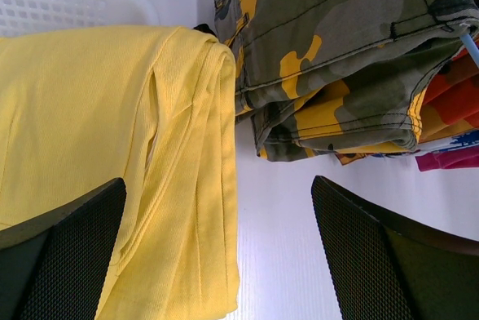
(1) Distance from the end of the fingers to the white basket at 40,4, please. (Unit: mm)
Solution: 255 mm.
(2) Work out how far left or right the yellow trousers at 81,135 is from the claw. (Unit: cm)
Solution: Left by 11.1 cm.
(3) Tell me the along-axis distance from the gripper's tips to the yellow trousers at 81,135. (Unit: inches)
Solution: 3.5 in.
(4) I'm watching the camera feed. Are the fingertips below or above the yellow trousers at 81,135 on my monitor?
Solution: Below.
